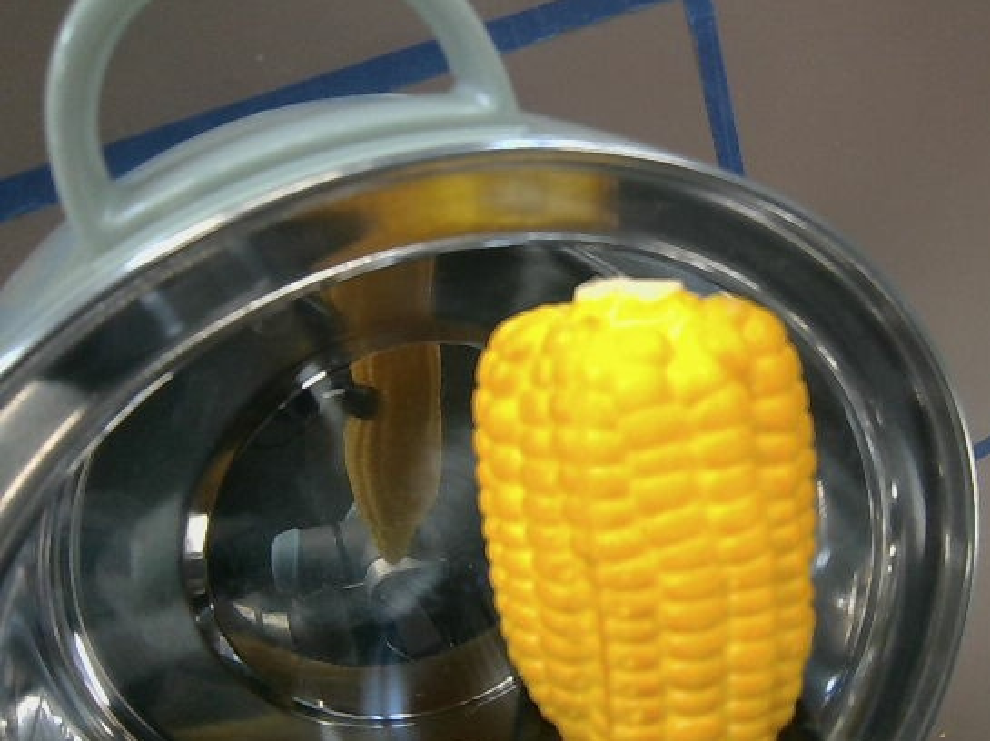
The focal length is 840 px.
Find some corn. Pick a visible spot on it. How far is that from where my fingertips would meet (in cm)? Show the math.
Where the fingertips would meet: pixel (651, 707), depth ≈ 16.0 cm
Corn: pixel (647, 456), depth ≈ 11.5 cm
Forward = object depth − fingertip depth = 11.5 − 16.0 = -4.5 cm
Right of the fingertips ≈ -0.4 cm
Down from the fingertips ≈ -5.1 cm
Distance = √(forward² + right² + down²) = √((-4.5)² + (-0.4)² + (-5.1)²) = 6.8 cm
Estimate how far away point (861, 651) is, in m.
0.232
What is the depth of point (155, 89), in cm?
22.4
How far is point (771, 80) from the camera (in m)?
0.296
